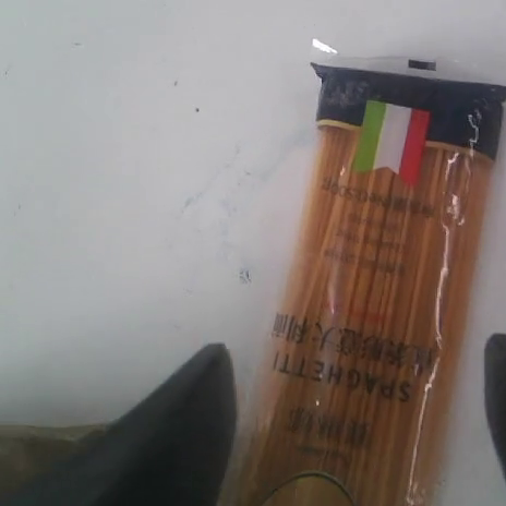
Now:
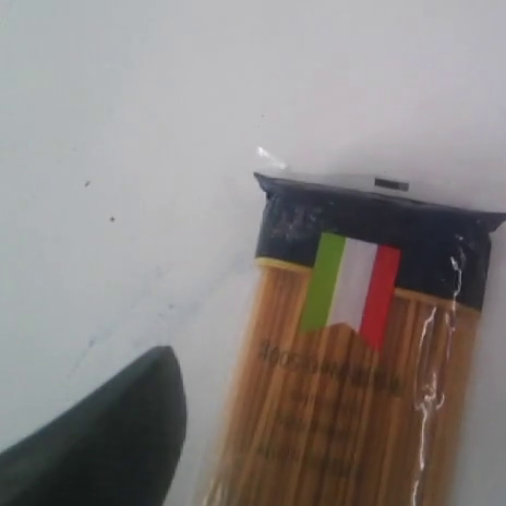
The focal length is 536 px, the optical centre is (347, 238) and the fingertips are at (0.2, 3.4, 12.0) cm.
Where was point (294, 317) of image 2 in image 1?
[348, 162]
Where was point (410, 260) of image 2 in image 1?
[437, 119]
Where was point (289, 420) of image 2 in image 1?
[347, 234]
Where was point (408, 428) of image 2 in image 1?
[437, 239]
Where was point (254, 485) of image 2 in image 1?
[324, 277]
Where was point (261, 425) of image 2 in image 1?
[327, 236]
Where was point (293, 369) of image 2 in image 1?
[349, 198]
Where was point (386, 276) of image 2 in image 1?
[419, 131]
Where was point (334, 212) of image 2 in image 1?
[377, 85]
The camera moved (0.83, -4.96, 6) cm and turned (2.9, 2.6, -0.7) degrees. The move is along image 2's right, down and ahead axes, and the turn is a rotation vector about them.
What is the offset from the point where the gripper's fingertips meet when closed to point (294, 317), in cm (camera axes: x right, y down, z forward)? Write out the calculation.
In image 1: (348, 162)
Lens distortion: small
With the camera's turn undone = (348, 162) rotated by (-2.9, -2.6, 0.7) degrees = (324, 189)
Disparity in y = 189 − 317 = -128 px
Pixels from centre = 189 − 238 = -49 px
Depth = (focal length × move down − pixels from centre × move ahead) / disparity = (536 × (-4.96) − (-49) × 6) / (-128) = (-2658.56 − (-294)) / (-128) = -2364.56 / (-128) = 18.5 cm
Right of the camera = (x − centre x) × depth / focal length = (294 − 347) × 18.5 / 536 = -1.8 cm
Down from the camera = (y − centre y) × depth / focal length = (317 − 238) × 18.5 / 536 = 2.7 cm
Offset = (right, down, depth) − fingertips = (-1.8, 2.7, 18.5) − (0.2, 3.4, 12.0) = (-2.0, -0.7, 6.5) cm
Would the fingertips close on that exact spot? no
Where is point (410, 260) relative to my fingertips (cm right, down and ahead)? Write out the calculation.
In image 1: (437, 119)
Lens distortion: small
With the camera's turn undone = (437, 119) rotated by (-2.9, -2.6, 0.7) degrees = (413, 149)
Disparity in y = 149 − 260 = -111 px
Pixels from centre = 149 − 238 = -89 px
Depth = (focal length × move down − pixels from centre × move ahead) / disparity = (536 × (-4.96) − (-89) × 6) / (-111) = (-2658.56 − (-534)) / (-111) = -2124.56 / (-111) = 19.1 cm
Right of the camera = (x − centre x) × depth / focal length = (410 − 347) × 19.1 / 536 = 2.2 cm
Down from the camera = (y − centre y) × depth / focal length = (260 − 238) × 19.1 / 536 = 0.8 cm
Offset = (right, down, depth) − fingertips = (2.2, 0.8, 19.1) − (0.2, 3.4, 12.0) = (2.0, -2.6, 7.1) cm
Would the fingertips close on that exact spot? no
